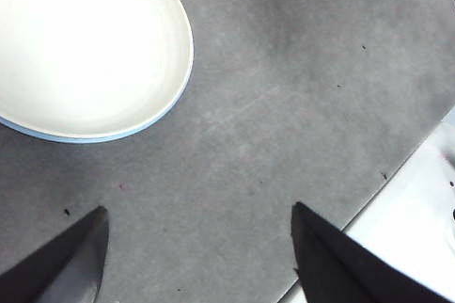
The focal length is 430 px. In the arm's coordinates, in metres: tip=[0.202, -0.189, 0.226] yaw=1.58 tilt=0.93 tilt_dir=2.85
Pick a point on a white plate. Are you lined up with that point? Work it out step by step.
White plate: at (54, 20)
Spot straight below the gripper: (91, 299)
Error right in the image ~ -0.059 m
Error up in the image ~ 0.211 m
Image right, in the arm's axes = (cos(yaw), sin(yaw)) = (cos(1.58), sin(1.58)) = (-0.009, 1.000)
Image up, in the arm's axes = (-sin(yaw), cos(yaw)) = (-1.000, -0.009)
Move = error right * image right + error up * image up = -0.059 * (-0.009, 1.000) + 0.211 * (-1.000, -0.009) = (-0.210, -0.061) m
Goal = tip + move = (0.202, -0.189) + (-0.210, -0.061) = (-0.008, -0.250) m
Length of the move = sqrt((-0.210)**2 + (-0.061)**2) = 0.219 m
Lined up (within 0.02 m)? 0.219 >= 0.02, so no
